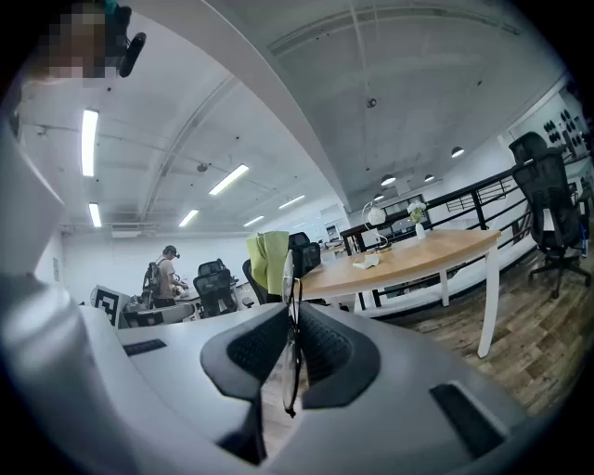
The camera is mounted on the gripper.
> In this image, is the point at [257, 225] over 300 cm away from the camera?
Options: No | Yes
Yes
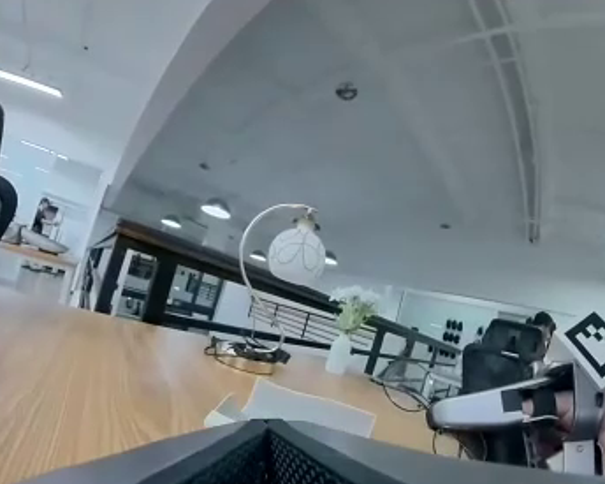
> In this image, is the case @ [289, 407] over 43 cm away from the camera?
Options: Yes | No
No
